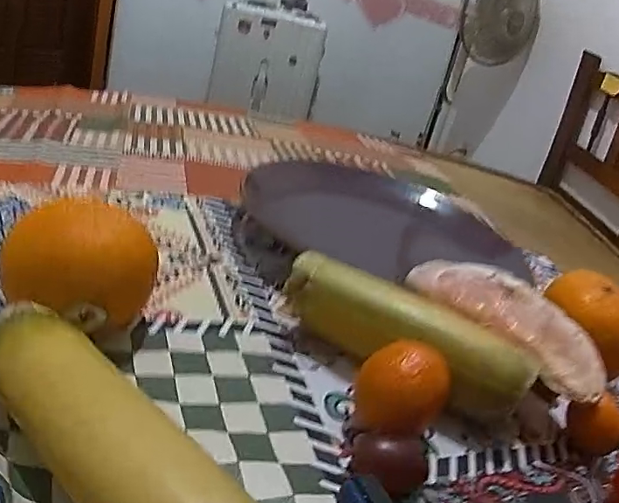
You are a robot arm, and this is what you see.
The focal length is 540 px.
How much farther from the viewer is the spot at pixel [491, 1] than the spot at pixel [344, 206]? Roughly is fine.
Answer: 1309 millimetres.
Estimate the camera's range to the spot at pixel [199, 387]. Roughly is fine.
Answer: 192 millimetres.
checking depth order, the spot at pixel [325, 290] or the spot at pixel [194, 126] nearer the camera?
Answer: The spot at pixel [325, 290].
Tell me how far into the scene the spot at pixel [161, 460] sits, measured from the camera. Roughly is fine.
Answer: 116 millimetres.
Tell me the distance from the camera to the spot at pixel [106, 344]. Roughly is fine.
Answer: 198 millimetres.
